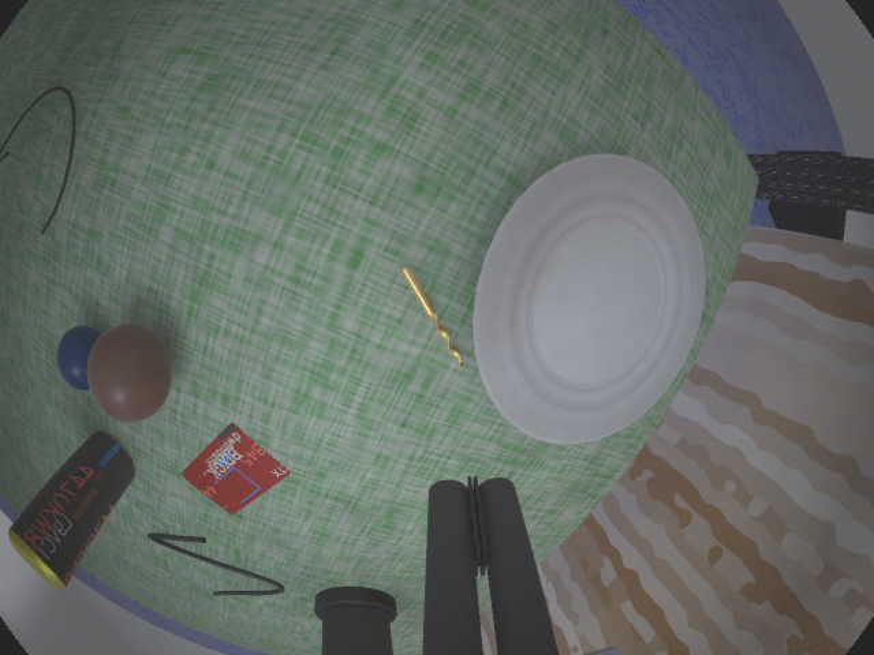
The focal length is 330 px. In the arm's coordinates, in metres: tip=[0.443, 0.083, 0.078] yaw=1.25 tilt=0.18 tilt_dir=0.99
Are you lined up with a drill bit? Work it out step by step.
Drill bit: at (429, 311)
Where the gripper would land: (430, 376)
Gap right in the image: about 0.000 m
Gap up in the image: about 0.040 m
Image right, in the arm's axes = (cos(yaw), sin(yaw)) = (cos(1.25), sin(1.25)) = (0.315, 0.949)
Image up, in the arm's axes = (-sin(yaw), cos(yaw)) = (-0.949, 0.315)
Move = gap right * image right + gap up * image up = 0.000 * (0.315, 0.949) + 0.040 * (-0.949, 0.315) = (-0.038, 0.013) m
New position = tip + move = (0.443, 0.083) + (-0.038, 0.013) = (0.405, 0.096) m
Distance to move = sqrt((-0.038)^2 + 0.013^2) = 0.040 m
Lined up (within 0.02 m)? 0.040 >= 0.02, so no
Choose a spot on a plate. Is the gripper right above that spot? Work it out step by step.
Plate: at (587, 299)
Where the gripper would land: (430, 376)
Gap right in the image: about 0.101 m
Gap up in the image: about 0.042 m
Image right, in the arm's axes = (cos(yaw), sin(yaw)) = (cos(1.25), sin(1.25)) = (0.315, 0.949)
Image up, in the arm's axes = (-sin(yaw), cos(yaw)) = (-0.949, 0.315)
Move = gap right * image right + gap up * image up = 0.101 * (0.315, 0.949) + 0.042 * (-0.949, 0.315) = (-0.008, 0.109) m
New position = tip + move = (0.443, 0.083) + (-0.008, 0.109) = (0.435, 0.192) m
Distance to move = sqrt((-0.008)^2 + 0.109^2) = 0.109 m
Lined up (within 0.02 m)? 0.109 >= 0.02, so no
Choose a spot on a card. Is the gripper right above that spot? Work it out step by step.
Card: at (234, 470)
Where the gripper would land: (430, 376)
Gap right in the image: about -0.144 m
Gap up in the image: about -0.066 m
Image right, in the arm's axes = (cos(yaw), sin(yaw)) = (cos(1.25), sin(1.25)) = (0.315, 0.949)
Image up, in the arm's axes = (-sin(yaw), cos(yaw)) = (-0.949, 0.315)
Move = gap right * image right + gap up * image up = -0.144 * (0.315, 0.949) + (-0.066) * (-0.949, 0.315) = (0.017, -0.157) m
New position = tip + move = (0.443, 0.083) + (0.017, -0.157) = (0.460, -0.074) m
Distance to move = sqrt(0.017^2 + (-0.157)^2) = 0.158 m
Lined up (within 0.02 m)? 0.158 >= 0.02, so no
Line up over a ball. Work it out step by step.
Ball: at (129, 373)
Where the gripper would land: (430, 376)
Gap right in the image: about -0.159 m
Gap up in the image: about 0.032 m
Image right, in the arm's axes = (cos(yaw), sin(yaw)) = (cos(1.25), sin(1.25)) = (0.315, 0.949)
Image up, in the arm's axes = (-sin(yaw), cos(yaw)) = (-0.949, 0.315)
Move = gap right * image right + gap up * image up = -0.159 * (0.315, 0.949) + 0.032 * (-0.949, 0.315) = (-0.080, -0.141) m
New position = tip + move = (0.443, 0.083) + (-0.080, -0.141) = (0.363, -0.058) m
Distance to move = sqrt((-0.080)^2 + (-0.141)^2) = 0.162 m
Lined up to begin with (within 0.02 m)? 0.162 >= 0.02, so no
